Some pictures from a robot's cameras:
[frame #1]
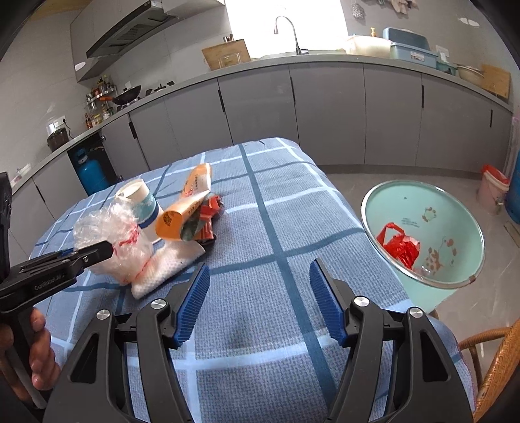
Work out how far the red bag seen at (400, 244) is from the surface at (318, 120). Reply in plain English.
The distance of the red bag seen at (400, 244) from the surface at (318, 120) is about 38.4 inches.
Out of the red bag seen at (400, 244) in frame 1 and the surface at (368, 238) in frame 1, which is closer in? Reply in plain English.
Comparing how far the red bag seen at (400, 244) in frame 1 and the surface at (368, 238) in frame 1 are from the camera, the nearer is the surface at (368, 238) in frame 1.
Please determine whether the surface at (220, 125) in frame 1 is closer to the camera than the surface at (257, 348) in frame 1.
No
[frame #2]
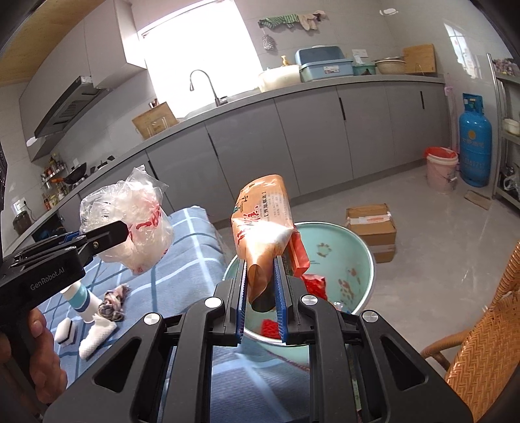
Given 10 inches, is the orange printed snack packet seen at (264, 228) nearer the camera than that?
Yes
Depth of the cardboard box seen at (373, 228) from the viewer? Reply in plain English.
Along the camera's viewing axis, the cardboard box seen at (373, 228) is 28.0 inches out.
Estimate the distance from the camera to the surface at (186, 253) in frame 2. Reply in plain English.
The estimated depth of the surface at (186, 253) in frame 2 from the camera is 14.3 inches.
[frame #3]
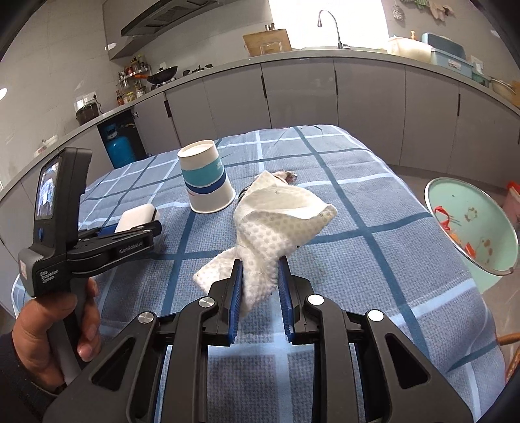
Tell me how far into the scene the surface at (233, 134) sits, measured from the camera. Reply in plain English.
Seen from the camera, the surface at (233, 134) lies at a depth of 52.0 inches.
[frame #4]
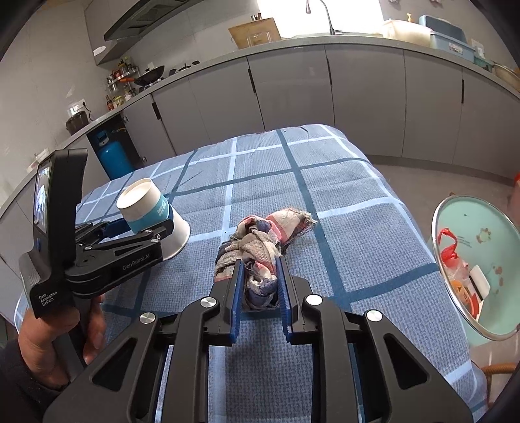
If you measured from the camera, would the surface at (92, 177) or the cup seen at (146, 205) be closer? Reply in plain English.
In the comparison between the surface at (92, 177) and the cup seen at (146, 205), the closer to the camera is the cup seen at (146, 205).
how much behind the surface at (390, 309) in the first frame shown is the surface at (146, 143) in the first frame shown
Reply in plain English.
The depth gap between the surface at (390, 309) in the first frame shown and the farther surface at (146, 143) in the first frame shown is 48.2 inches.
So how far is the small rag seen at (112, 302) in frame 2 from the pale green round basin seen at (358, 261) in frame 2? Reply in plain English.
Taking depth into account, the small rag seen at (112, 302) in frame 2 and the pale green round basin seen at (358, 261) in frame 2 are 16.1 inches apart.
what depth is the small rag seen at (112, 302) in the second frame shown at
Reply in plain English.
The depth at the small rag seen at (112, 302) in the second frame shown is 9.9 inches.
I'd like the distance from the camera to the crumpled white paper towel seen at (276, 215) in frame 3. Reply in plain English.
Along the camera's viewing axis, the crumpled white paper towel seen at (276, 215) in frame 3 is 5.0 inches out.
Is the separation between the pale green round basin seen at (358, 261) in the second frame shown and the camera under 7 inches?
No
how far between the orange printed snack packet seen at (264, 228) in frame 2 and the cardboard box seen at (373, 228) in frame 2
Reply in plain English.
The actual distance between the orange printed snack packet seen at (264, 228) in frame 2 and the cardboard box seen at (373, 228) in frame 2 is close to 28.7 inches.
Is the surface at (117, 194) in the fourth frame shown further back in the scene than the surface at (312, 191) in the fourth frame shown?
Yes
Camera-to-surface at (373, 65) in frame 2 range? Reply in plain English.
From where the picture was taken, the surface at (373, 65) in frame 2 is about 41.1 inches away.
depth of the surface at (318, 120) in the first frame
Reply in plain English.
From where the picture was taken, the surface at (318, 120) in the first frame is about 41.0 inches away.
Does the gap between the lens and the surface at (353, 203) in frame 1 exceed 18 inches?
Yes
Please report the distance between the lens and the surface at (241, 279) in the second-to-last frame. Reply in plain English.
The range from the camera to the surface at (241, 279) in the second-to-last frame is 4.4 inches.
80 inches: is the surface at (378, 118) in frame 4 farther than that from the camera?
No
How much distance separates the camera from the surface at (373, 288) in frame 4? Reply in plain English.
The image puts the surface at (373, 288) in frame 4 at a depth of 5.5 inches.
